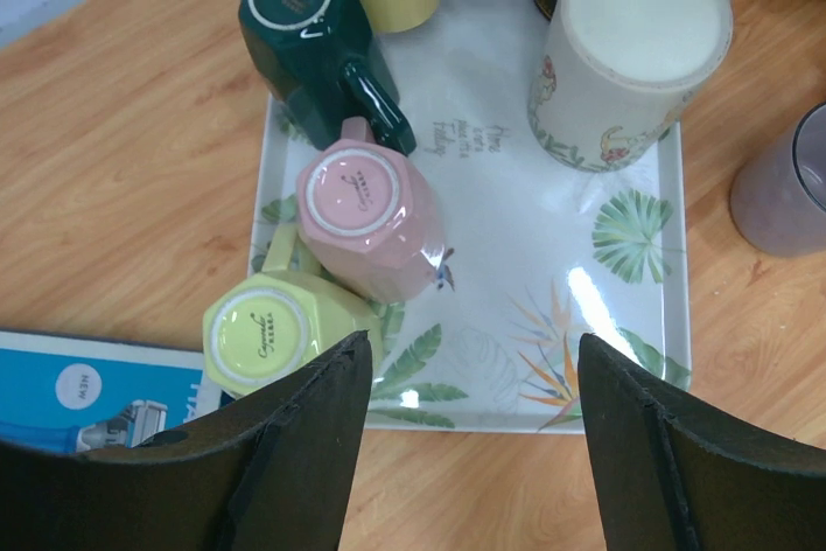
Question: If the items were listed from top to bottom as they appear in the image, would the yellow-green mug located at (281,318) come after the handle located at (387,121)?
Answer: yes

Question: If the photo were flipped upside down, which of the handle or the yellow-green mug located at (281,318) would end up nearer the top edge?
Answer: the yellow-green mug

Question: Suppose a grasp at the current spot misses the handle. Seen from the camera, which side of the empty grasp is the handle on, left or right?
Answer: left

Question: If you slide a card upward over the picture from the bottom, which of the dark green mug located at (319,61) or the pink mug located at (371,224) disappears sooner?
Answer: the pink mug

